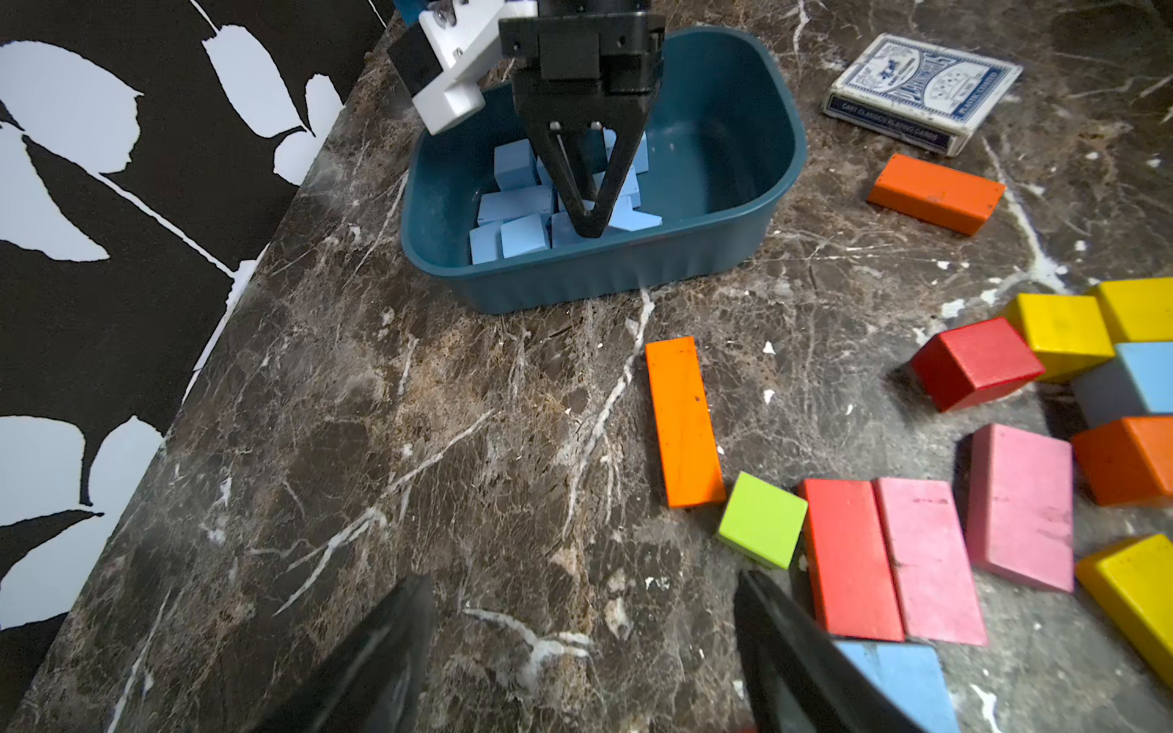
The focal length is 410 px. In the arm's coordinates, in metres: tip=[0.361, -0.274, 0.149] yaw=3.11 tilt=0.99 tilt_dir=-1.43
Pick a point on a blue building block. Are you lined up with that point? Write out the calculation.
Blue building block: pixel (902, 667)
Going straight down, the gripper lands at: (643, 589)
Gap right in the image: about 0.102 m
Gap up in the image: about -0.027 m
Image right, in the arm's axes = (cos(yaw), sin(yaw)) = (cos(3.11), sin(3.11)) = (-1.000, 0.032)
Image up, in the arm's axes = (-sin(yaw), cos(yaw)) = (-0.032, -1.000)
Move = gap right * image right + gap up * image up = 0.102 * (-1.000, 0.032) + (-0.027) * (-0.032, -1.000) = (-0.101, 0.030) m
New position = tip + move = (0.361, -0.274) + (-0.101, 0.030) = (0.260, -0.244) m
Distance to move = sqrt((-0.101)^2 + 0.030^2) = 0.105 m
Lined up (within 0.02 m)? 0.105 >= 0.02, so no
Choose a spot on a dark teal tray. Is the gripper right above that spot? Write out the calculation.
Dark teal tray: pixel (727, 135)
Going straight down, the gripper lands at: (643, 589)
Gap right in the image: about 0.088 m
Gap up in the image: about 0.283 m
Image right, in the arm's axes = (cos(yaw), sin(yaw)) = (cos(3.11), sin(3.11)) = (-1.000, 0.032)
Image up, in the arm's axes = (-sin(yaw), cos(yaw)) = (-0.032, -1.000)
Move = gap right * image right + gap up * image up = 0.088 * (-1.000, 0.032) + 0.283 * (-0.032, -1.000) = (-0.097, -0.280) m
New position = tip + move = (0.361, -0.274) + (-0.097, -0.280) = (0.264, -0.554) m
Distance to move = sqrt((-0.097)^2 + (-0.280)^2) = 0.296 m
Lined up (within 0.02 m)? 0.296 >= 0.02, so no
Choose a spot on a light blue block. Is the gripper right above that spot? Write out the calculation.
Light blue block: pixel (515, 176)
Going straight down, the gripper lands at: (643, 589)
Gap right in the image: about -0.073 m
Gap up in the image: about 0.268 m
Image right, in the arm's axes = (cos(yaw), sin(yaw)) = (cos(3.11), sin(3.11)) = (-1.000, 0.032)
Image up, in the arm's axes = (-sin(yaw), cos(yaw)) = (-0.032, -1.000)
Move = gap right * image right + gap up * image up = -0.073 * (-1.000, 0.032) + 0.268 * (-0.032, -1.000) = (0.064, -0.270) m
New position = tip + move = (0.361, -0.274) + (0.064, -0.270) = (0.425, -0.544) m
Distance to move = sqrt(0.064^2 + (-0.270)^2) = 0.277 m
Lined up (within 0.02 m)? 0.277 >= 0.02, so no
